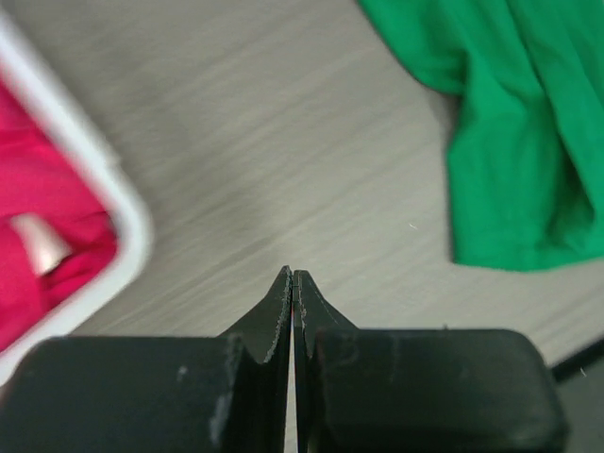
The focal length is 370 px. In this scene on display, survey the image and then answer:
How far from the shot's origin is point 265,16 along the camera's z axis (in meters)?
0.317

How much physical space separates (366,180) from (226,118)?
13.2 centimetres

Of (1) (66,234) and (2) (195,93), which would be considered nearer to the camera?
(1) (66,234)

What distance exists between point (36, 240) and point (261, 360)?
0.283 metres

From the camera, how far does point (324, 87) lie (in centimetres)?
32.1

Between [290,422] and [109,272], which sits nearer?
[290,422]

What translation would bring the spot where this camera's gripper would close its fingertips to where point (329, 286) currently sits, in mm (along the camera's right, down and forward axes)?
(27, 32, 176)

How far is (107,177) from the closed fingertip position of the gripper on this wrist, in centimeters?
13.6

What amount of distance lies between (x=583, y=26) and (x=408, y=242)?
23.9 cm

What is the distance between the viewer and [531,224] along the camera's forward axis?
1.055 ft

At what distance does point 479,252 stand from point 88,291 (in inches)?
11.89

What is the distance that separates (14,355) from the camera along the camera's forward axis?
217mm

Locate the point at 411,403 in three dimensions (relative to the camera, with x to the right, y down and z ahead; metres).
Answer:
(0.009, 0.015, 0.031)

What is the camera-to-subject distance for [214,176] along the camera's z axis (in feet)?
1.047

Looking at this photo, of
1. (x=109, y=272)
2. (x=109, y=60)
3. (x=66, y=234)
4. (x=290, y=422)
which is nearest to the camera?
(x=290, y=422)

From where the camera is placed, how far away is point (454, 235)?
0.324 metres

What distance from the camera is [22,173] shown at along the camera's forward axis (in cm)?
24.2

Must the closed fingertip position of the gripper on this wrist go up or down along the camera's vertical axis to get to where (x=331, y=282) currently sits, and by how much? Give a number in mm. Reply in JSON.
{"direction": "down", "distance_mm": 29}

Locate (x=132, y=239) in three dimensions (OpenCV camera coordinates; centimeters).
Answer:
(-10.0, 0.6, 21.6)

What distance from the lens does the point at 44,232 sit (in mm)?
263

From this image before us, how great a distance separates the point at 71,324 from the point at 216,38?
9.83 inches

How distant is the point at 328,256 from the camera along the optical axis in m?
0.324

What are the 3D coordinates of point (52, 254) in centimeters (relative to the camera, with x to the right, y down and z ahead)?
(-18.1, 1.9, 26.5)

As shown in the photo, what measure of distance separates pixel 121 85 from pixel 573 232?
0.399 meters

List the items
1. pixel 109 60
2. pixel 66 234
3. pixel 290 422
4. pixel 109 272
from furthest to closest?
pixel 109 60 > pixel 66 234 > pixel 109 272 > pixel 290 422

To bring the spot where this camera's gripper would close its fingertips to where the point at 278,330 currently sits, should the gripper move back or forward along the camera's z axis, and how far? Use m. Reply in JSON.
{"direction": "back", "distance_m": 0.066}

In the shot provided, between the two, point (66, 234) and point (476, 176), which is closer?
point (66, 234)
